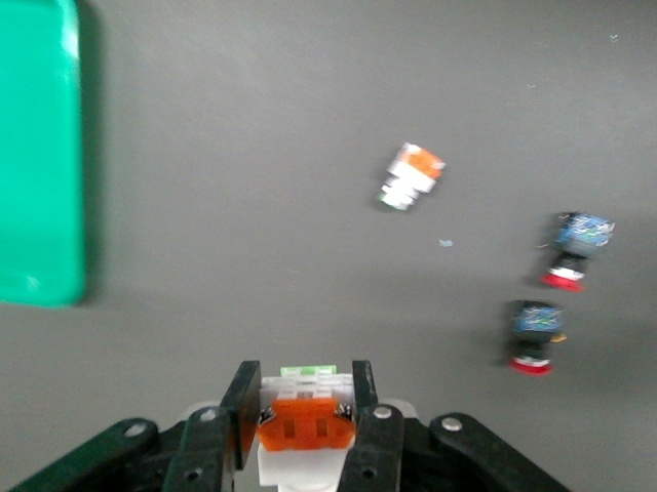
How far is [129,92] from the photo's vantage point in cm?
40.5

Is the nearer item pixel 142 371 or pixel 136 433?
pixel 136 433

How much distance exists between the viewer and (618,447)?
18.62 inches

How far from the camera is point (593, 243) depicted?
0.391 metres

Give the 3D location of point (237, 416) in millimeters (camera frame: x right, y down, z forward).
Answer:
(-29, 52, 123)

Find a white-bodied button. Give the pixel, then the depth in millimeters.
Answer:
(304, 421), 142 millimeters

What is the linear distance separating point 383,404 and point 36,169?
0.470 metres

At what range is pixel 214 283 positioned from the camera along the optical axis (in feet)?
1.467

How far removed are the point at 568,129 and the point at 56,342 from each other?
0.617 meters

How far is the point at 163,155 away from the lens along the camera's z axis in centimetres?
41.8

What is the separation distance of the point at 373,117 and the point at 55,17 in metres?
0.329

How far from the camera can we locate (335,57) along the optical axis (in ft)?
1.284

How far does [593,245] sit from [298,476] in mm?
378

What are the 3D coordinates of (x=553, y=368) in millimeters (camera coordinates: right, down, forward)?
(255, 136, 454)

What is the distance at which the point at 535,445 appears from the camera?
477 mm

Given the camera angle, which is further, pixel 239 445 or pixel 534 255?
pixel 534 255

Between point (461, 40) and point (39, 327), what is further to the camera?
point (39, 327)

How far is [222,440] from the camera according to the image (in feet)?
0.343
